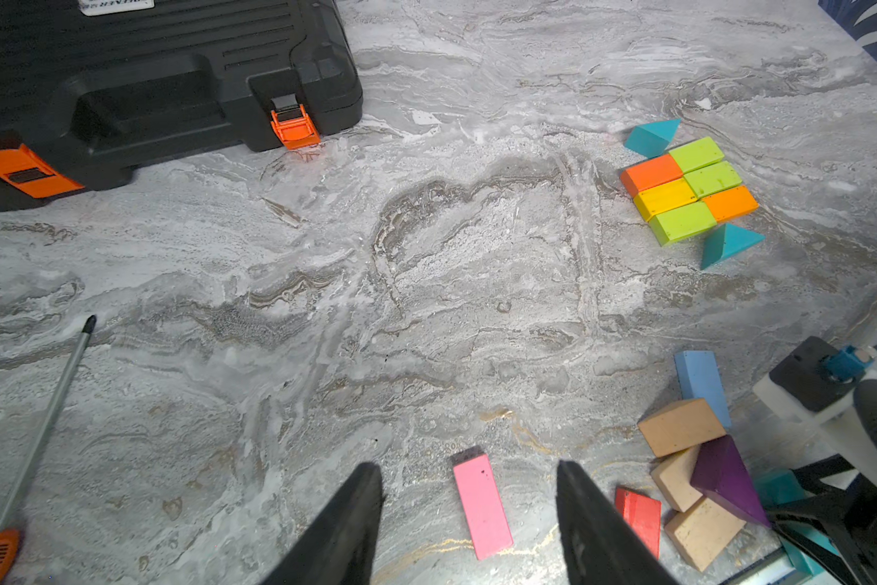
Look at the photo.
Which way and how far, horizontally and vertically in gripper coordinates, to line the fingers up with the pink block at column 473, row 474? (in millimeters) Right 2mm, down 151mm.
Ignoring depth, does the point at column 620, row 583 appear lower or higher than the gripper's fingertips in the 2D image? Lower.
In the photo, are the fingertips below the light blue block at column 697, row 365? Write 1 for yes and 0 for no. 1.
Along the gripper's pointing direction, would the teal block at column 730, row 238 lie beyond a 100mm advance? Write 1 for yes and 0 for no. 1
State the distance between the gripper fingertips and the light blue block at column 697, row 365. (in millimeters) 288mm.
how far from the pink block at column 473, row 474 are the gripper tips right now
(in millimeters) 189mm.
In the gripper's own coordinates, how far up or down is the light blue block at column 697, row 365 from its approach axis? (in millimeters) Down 105mm.
